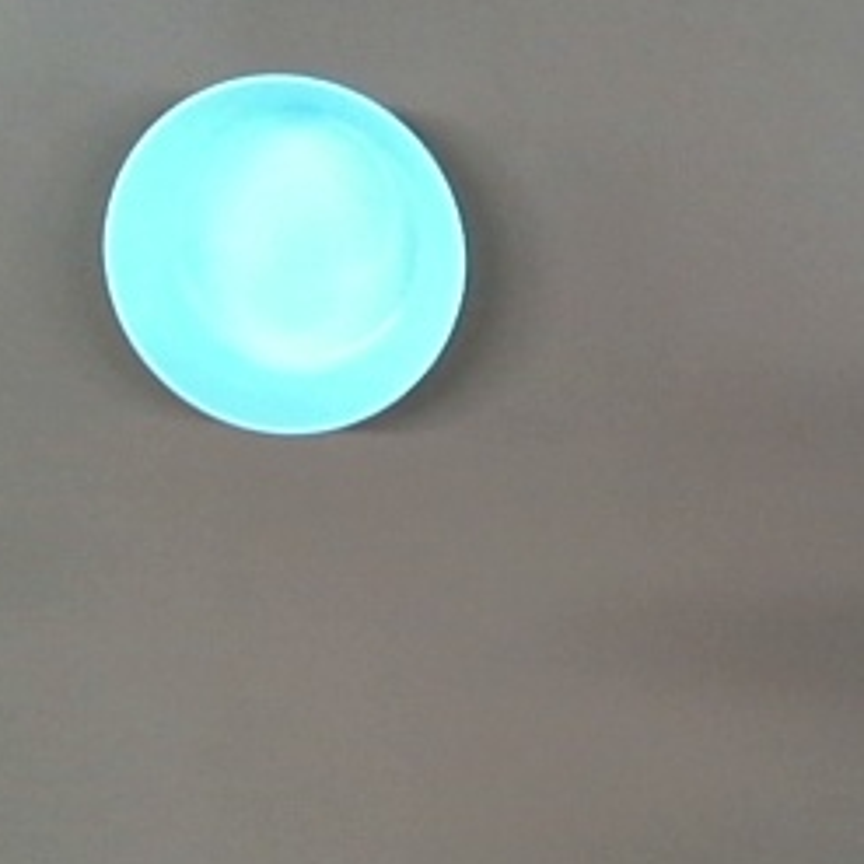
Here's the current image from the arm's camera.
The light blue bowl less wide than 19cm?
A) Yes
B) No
A) Yes
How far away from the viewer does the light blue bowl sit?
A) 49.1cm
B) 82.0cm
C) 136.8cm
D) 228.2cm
A) 49.1cm
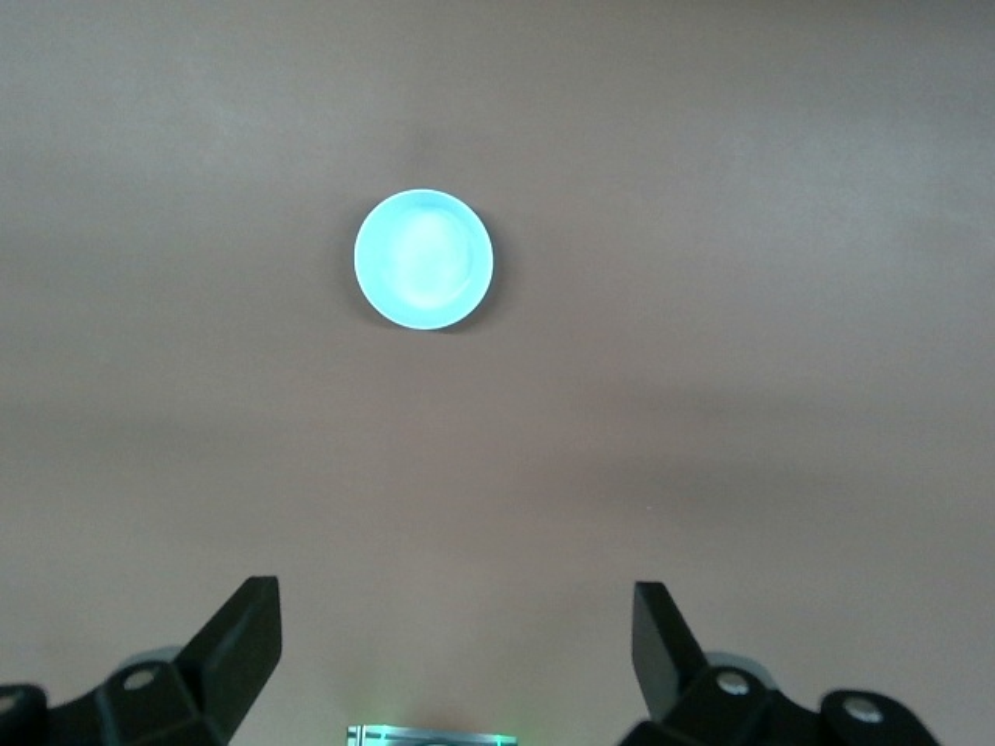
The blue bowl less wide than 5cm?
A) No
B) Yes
A) No
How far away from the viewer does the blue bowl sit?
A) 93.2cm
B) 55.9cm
B) 55.9cm
